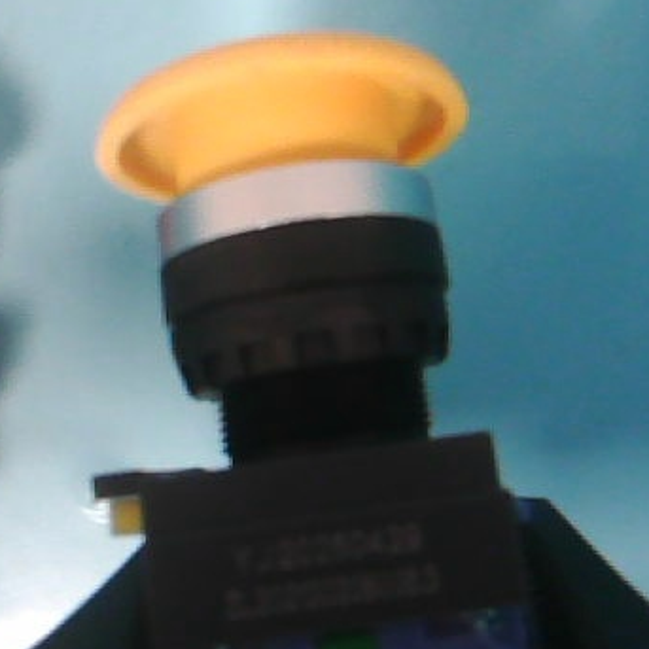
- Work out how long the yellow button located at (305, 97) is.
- It comes to about 4.0 cm.
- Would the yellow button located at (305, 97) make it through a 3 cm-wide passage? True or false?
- True
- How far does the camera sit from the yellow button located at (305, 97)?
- About 9.8 cm.
